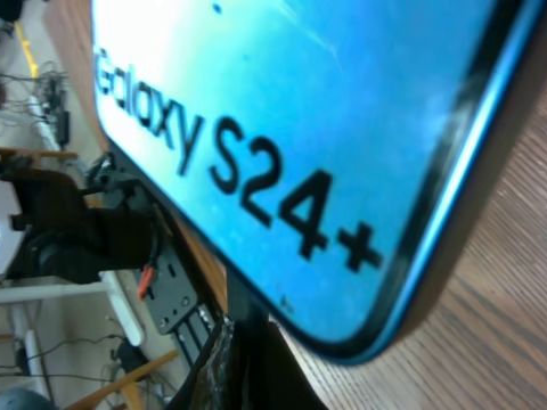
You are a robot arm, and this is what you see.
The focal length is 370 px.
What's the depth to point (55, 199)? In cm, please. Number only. 29.0
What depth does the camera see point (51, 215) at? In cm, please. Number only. 27.6
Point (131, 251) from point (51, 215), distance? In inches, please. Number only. 3.5
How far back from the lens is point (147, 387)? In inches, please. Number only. 60.3
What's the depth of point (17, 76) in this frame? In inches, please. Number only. 107.5
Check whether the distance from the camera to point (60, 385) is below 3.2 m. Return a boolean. True
